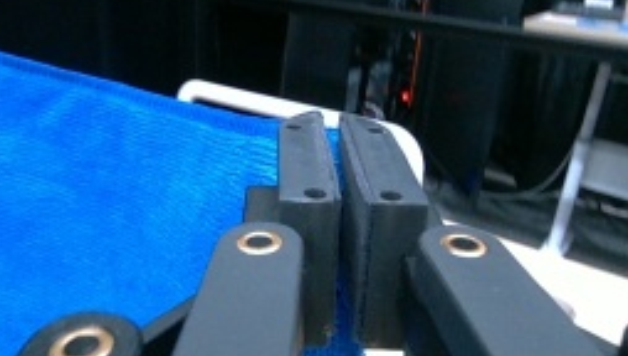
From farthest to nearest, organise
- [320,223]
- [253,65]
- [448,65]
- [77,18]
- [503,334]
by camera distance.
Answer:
[448,65]
[253,65]
[77,18]
[320,223]
[503,334]

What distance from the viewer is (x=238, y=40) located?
5.362 ft

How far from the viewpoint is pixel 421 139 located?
2.21 metres

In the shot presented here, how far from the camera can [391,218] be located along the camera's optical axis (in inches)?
3.10

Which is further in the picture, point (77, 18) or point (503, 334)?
point (77, 18)

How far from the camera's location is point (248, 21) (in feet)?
5.20

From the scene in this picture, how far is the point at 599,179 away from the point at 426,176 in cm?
70.1

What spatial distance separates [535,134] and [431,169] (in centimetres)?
42.5

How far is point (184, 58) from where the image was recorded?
1.61 meters

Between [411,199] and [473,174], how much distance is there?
5.565 ft

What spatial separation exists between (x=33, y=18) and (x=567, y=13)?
1314 millimetres

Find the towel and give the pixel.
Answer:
(23, 241)

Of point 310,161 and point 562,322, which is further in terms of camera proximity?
point 310,161

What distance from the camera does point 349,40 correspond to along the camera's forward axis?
1.61 m

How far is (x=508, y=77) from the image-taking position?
2022 millimetres

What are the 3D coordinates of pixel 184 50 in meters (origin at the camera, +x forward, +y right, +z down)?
(1.604, -0.397, -0.390)

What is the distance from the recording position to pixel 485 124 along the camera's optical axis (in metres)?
1.62

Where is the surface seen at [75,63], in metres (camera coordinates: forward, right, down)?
(1.383, -0.637, -0.307)
